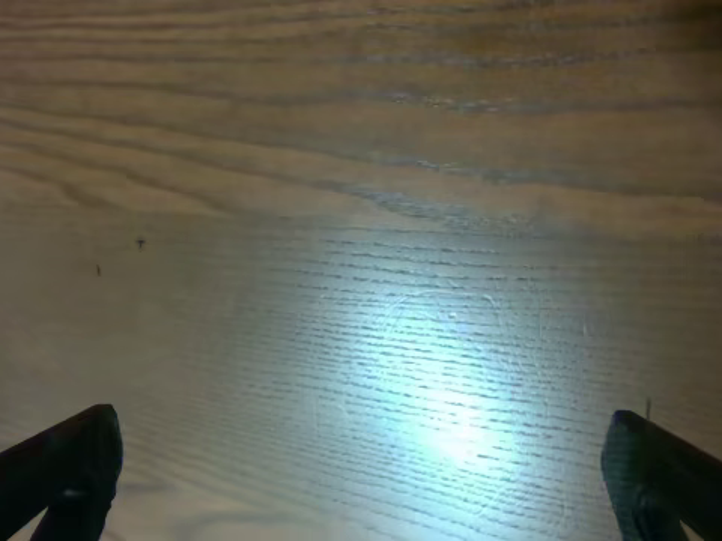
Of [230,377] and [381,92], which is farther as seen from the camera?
[230,377]

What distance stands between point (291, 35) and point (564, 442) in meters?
0.21

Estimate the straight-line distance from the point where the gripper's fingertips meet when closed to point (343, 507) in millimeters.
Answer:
200

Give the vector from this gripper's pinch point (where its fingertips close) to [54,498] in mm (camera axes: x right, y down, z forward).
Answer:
(-48, 2, -18)

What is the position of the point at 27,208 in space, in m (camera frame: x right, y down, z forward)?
(-0.192, -0.036, 0.279)

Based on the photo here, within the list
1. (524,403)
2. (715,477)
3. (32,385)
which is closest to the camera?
(715,477)

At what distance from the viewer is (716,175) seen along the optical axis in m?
0.17

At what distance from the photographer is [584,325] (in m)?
0.20

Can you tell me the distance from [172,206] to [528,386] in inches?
7.51

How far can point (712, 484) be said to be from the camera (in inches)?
2.64

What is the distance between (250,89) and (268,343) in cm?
12.3

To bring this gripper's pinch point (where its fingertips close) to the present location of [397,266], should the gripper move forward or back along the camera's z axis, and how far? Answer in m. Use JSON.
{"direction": "forward", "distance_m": 0.121}

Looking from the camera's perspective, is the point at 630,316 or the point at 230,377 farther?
the point at 230,377

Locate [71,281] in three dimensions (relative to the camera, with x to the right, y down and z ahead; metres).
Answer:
(-0.170, 0.007, 0.286)

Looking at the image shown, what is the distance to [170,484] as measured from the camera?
0.31m

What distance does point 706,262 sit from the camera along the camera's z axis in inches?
6.93

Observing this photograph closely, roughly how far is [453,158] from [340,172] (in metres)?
0.05

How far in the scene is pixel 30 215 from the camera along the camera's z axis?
28.0 centimetres

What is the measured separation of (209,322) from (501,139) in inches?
6.80

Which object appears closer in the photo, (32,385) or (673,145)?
(673,145)

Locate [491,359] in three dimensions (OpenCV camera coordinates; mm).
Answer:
(57, 39, 215)

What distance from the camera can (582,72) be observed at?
171 mm

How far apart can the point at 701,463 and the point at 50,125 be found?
0.989 ft

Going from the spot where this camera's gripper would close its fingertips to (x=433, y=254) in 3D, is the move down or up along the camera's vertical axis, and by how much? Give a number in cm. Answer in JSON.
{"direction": "up", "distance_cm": 4.1}

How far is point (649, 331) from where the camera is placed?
0.19 metres

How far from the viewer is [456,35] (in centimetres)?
18.0

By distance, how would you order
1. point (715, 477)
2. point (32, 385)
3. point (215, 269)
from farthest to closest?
point (32, 385) → point (215, 269) → point (715, 477)
